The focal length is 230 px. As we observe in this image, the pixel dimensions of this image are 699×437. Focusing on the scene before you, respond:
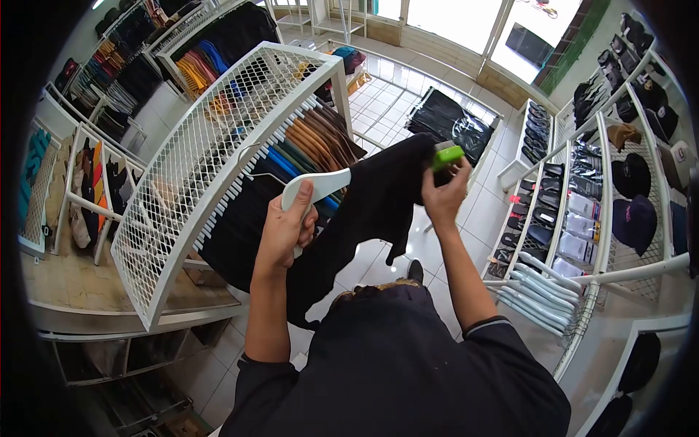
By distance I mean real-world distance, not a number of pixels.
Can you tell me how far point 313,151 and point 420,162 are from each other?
44.2 cm

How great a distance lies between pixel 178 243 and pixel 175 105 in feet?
10.226

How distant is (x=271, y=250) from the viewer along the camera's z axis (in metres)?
0.282

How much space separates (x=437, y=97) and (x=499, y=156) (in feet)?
3.035

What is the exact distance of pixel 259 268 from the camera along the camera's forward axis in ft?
0.949

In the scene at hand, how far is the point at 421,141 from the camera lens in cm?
36.1

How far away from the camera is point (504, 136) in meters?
1.685

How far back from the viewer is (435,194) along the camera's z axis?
1.324 feet

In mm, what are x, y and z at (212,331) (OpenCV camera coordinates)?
(-1014, 777, 1118)

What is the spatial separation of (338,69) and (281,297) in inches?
24.08

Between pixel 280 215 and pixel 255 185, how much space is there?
17.31 inches

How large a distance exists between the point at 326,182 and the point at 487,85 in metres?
2.380

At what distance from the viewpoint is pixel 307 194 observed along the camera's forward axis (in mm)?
295

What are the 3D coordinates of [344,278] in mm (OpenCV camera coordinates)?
(-115, 403, 1429)

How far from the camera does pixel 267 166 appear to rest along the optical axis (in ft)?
2.209

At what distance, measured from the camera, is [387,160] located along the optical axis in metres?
0.355

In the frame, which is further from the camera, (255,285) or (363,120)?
(363,120)

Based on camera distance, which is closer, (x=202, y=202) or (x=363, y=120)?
(x=202, y=202)

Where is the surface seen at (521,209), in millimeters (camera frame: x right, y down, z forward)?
(997, -46, 1149)

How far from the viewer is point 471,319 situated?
13.88 inches

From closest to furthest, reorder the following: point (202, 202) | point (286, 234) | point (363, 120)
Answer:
point (286, 234) < point (202, 202) < point (363, 120)

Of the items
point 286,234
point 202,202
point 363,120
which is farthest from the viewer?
point 363,120
